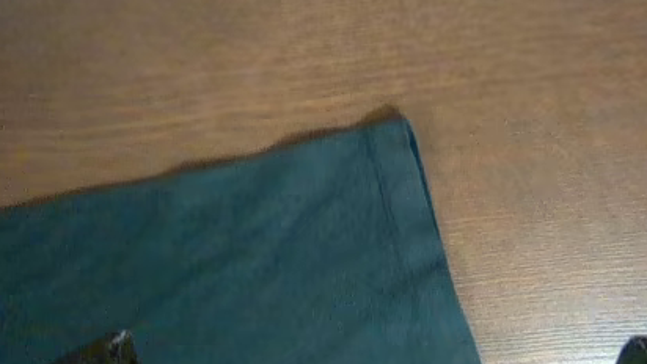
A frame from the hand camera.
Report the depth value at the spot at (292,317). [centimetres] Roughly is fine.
Roughly 31 centimetres.
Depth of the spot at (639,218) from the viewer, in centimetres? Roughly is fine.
Roughly 27 centimetres.
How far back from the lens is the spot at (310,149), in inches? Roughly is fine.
Roughly 12 inches.
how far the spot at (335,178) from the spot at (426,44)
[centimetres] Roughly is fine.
Roughly 10 centimetres.
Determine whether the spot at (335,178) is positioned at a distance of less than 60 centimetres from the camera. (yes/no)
Yes.
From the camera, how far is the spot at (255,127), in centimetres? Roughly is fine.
Roughly 31 centimetres.
